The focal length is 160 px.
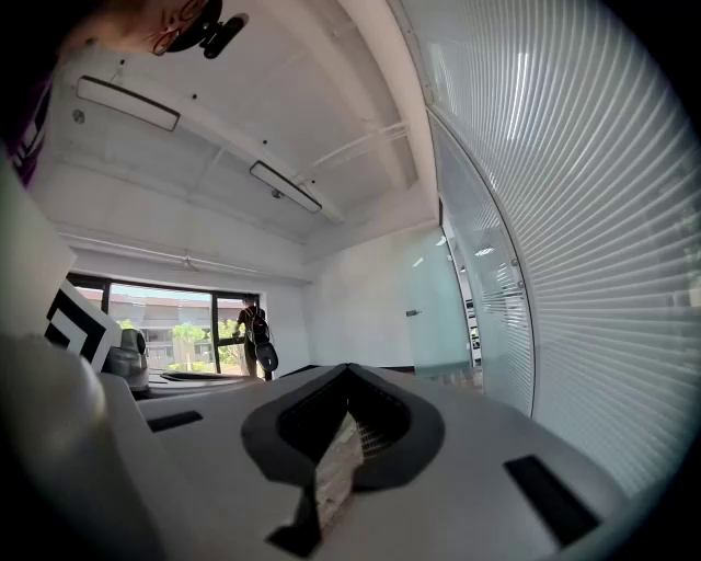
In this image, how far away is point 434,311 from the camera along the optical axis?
2350 mm

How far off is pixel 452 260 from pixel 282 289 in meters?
3.214

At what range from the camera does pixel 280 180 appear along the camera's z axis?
1702 mm

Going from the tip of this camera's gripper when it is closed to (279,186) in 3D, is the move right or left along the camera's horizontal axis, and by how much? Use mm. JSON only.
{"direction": "left", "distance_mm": 868}

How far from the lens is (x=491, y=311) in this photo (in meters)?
0.996

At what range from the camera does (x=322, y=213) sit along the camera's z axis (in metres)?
3.045

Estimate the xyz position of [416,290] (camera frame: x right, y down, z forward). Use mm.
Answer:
(1049, 105, 2503)

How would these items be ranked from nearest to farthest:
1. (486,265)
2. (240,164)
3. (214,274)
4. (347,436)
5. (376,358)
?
(486,265), (347,436), (240,164), (214,274), (376,358)

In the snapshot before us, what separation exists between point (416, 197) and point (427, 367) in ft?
9.822

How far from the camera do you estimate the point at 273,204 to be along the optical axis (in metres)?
2.701

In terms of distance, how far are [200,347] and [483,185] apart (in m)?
3.599

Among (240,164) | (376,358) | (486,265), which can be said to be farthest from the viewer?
(376,358)

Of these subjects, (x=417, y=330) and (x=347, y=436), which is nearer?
(x=347, y=436)

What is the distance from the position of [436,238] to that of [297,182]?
232.2 centimetres

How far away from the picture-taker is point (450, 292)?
2276 millimetres

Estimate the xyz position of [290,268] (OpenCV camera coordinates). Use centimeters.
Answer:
(-129.3, -33.2, 346.1)

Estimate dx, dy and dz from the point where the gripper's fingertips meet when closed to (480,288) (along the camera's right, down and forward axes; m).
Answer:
(1.100, -0.016, 1.075)

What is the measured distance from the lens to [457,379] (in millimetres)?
1810

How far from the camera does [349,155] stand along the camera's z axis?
1866mm

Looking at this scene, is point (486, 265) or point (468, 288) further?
point (468, 288)

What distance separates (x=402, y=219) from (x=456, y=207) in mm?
1735

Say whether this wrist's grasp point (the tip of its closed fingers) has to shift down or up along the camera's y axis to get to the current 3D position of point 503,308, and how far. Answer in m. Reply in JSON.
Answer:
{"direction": "down", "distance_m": 0.093}

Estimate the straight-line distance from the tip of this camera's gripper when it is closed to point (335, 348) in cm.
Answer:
339.5

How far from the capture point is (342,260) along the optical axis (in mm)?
3350

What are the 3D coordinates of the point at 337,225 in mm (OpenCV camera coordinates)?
(-279, -1325, 3570)

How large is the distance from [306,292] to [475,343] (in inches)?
134.77

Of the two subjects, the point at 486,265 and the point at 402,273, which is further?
the point at 402,273
